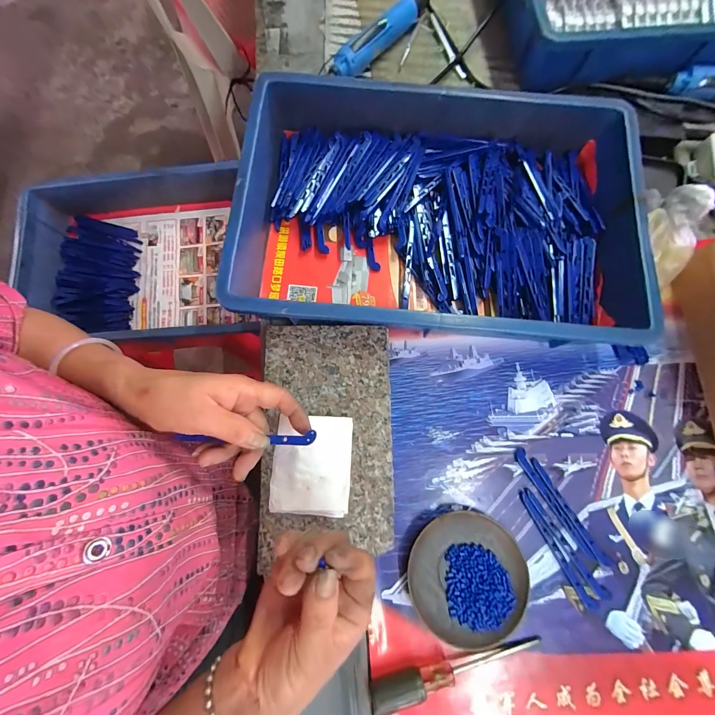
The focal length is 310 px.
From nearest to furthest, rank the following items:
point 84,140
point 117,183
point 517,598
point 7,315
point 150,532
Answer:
point 150,532
point 7,315
point 517,598
point 117,183
point 84,140

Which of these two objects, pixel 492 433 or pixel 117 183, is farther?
pixel 117 183

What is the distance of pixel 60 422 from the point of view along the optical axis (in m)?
0.206

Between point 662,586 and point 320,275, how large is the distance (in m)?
0.492

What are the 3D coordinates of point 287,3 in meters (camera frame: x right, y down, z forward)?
(-0.108, -0.551, 0.485)

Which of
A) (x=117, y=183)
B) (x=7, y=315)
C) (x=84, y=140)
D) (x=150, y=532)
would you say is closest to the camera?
(x=150, y=532)

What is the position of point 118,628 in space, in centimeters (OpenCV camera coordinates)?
(-15.1, 17.1, 19.6)

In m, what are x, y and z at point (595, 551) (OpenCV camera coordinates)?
(0.247, 0.201, 0.323)

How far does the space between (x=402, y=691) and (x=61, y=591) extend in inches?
11.15

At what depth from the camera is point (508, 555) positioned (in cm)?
30.8

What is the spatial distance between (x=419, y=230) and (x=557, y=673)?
48.1 centimetres

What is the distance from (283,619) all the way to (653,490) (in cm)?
39.3

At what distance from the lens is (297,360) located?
0.338 metres

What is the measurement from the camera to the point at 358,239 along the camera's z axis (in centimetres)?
38.5

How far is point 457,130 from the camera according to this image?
0.405m

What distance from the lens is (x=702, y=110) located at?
1.318ft

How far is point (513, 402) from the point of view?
1.172ft

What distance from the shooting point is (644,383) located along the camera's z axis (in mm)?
361

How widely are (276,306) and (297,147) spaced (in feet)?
0.816

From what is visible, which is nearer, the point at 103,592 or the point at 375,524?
the point at 103,592

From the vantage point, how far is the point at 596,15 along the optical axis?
1.518ft

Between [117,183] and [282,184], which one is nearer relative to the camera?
[282,184]

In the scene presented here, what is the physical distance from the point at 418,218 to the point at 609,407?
0.315m
